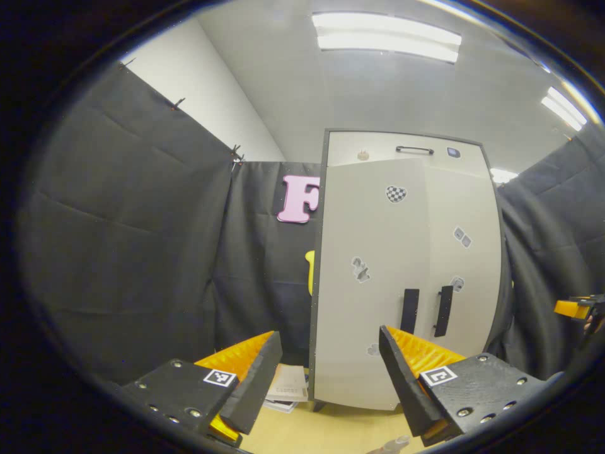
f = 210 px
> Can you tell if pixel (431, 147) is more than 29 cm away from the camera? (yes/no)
Yes
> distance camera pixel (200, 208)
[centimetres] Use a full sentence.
The estimated depth of pixel (200, 208) from the camera is 98.7 cm.
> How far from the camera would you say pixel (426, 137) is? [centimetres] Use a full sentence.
Pixel (426, 137) sits 53.1 cm from the camera.
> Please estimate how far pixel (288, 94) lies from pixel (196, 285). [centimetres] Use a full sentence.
The straight-line distance between pixel (288, 94) and pixel (196, 285) is 191.1 cm.
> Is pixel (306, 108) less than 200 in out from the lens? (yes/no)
Yes
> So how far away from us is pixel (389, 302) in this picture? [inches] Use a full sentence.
Measured from the camera, pixel (389, 302) is 15.6 in away.
